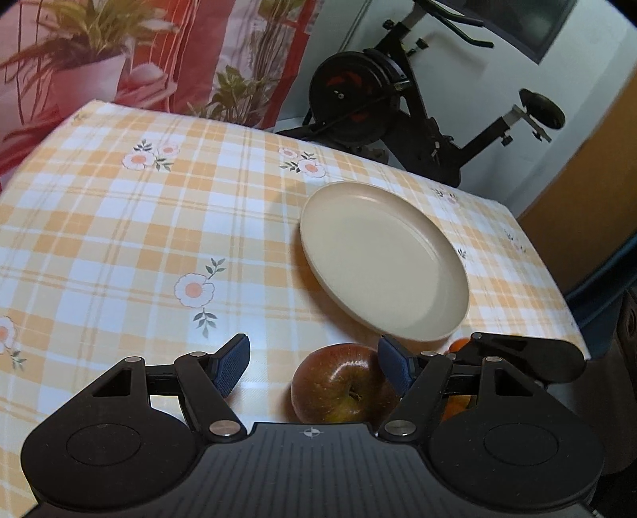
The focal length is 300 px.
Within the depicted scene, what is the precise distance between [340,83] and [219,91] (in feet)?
2.62

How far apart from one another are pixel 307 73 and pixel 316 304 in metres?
1.48

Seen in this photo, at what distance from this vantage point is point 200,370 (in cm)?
8.8

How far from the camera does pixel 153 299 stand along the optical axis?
0.641 ft

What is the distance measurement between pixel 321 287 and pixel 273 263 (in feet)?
0.17

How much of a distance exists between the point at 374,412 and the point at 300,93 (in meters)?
1.60

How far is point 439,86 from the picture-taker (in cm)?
116.8

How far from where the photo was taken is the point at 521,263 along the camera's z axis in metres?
0.46

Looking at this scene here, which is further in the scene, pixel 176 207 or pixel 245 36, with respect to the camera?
pixel 245 36

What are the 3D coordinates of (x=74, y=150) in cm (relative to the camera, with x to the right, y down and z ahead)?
(-27.8, -14.0, 24.5)

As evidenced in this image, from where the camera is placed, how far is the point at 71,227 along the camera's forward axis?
19.6 cm

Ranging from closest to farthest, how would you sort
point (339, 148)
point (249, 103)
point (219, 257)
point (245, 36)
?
point (219, 257) → point (245, 36) → point (249, 103) → point (339, 148)

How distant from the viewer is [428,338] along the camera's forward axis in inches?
9.01

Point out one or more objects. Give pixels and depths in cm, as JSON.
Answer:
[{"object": "exercise bike", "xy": [398, 100], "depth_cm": 110.7}, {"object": "table", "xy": [120, 239], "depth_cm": 21.1}, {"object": "empty beige plate", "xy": [382, 259], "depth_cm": 30.4}, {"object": "dark red apple", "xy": [339, 385], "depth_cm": 14.4}]

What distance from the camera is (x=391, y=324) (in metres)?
0.26

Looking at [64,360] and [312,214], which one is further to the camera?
[312,214]

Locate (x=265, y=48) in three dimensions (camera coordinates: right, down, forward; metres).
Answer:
(-0.124, -0.594, 0.633)

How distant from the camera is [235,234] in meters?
0.26
